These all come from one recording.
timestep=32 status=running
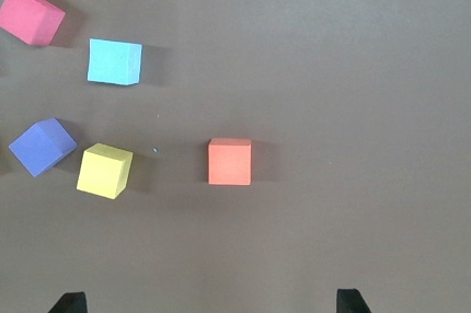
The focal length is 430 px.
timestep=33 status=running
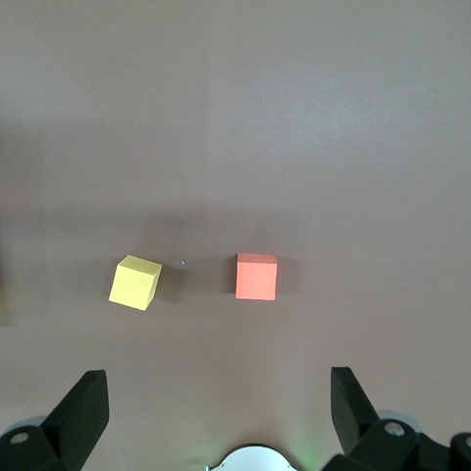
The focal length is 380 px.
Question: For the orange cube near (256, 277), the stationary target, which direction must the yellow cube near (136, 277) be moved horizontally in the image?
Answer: right

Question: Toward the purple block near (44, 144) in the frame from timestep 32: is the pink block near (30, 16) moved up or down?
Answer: down

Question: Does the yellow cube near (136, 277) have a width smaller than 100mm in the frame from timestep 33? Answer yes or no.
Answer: yes

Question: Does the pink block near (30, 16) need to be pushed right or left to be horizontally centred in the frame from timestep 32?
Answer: right

